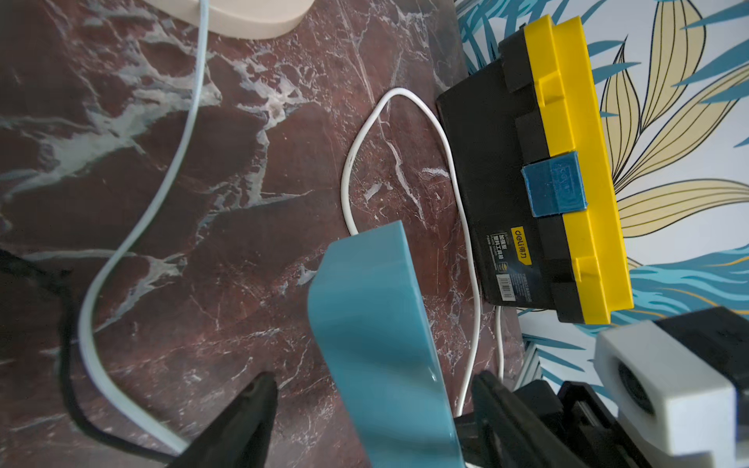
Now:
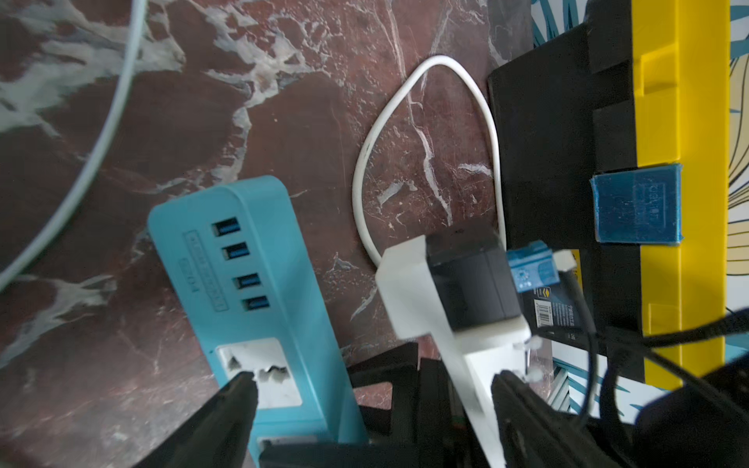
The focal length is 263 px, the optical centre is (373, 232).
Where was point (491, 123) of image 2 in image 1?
[443, 135]
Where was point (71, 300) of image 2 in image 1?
[158, 272]
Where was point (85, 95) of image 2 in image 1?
[161, 124]
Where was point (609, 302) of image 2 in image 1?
[549, 263]
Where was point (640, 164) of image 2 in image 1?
[552, 154]
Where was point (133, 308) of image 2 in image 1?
[199, 278]
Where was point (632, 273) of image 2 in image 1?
[561, 237]
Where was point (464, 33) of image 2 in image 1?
[414, 68]
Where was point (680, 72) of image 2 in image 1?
[564, 89]
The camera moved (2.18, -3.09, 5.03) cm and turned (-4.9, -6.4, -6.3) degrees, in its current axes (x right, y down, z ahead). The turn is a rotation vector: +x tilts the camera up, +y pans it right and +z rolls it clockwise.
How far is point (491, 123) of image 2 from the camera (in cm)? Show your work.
Match in image 1: (443, 135)
Lens distortion: small
Without the rotation = (443, 135) rotated by (4.9, 6.4, 6.3) degrees = (491, 115)
Shift in y = 115 - 123 = -8 px, too small to triangulate
Depth ≈ 29.8 cm
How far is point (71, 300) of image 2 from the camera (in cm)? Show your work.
Match in image 1: (158, 272)
Lens distortion: small
Without the rotation = (158, 272) rotated by (4.9, 6.4, 6.3) degrees = (202, 227)
Shift in x = 202 - 71 = 131 px
Pixels from centre = 202 - 373 = -171 px
Depth = (focal length · move right - pixels from centre · move ahead) / shift = (263 · 2.18 - (-171) · 5.03) / 131 = (573.34 - (-860.13)) / 131 = 1433.47 / 131 = 10.9 cm
